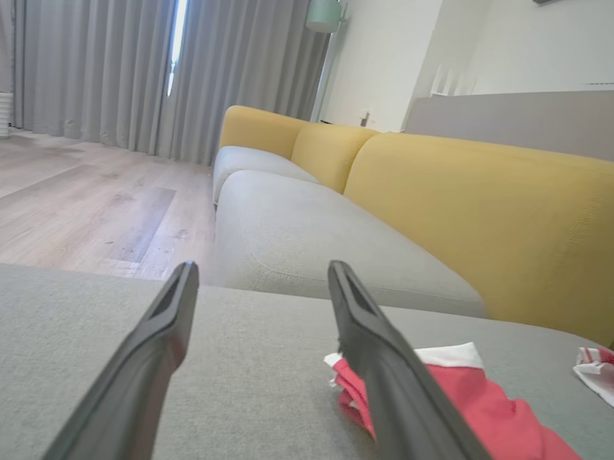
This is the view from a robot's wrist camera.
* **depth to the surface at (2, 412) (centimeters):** 17.1
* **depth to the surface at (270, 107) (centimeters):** 349.7
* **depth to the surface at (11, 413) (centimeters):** 17.3
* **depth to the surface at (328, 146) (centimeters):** 202.6
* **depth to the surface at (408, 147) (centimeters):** 133.9
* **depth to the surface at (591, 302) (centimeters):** 75.8
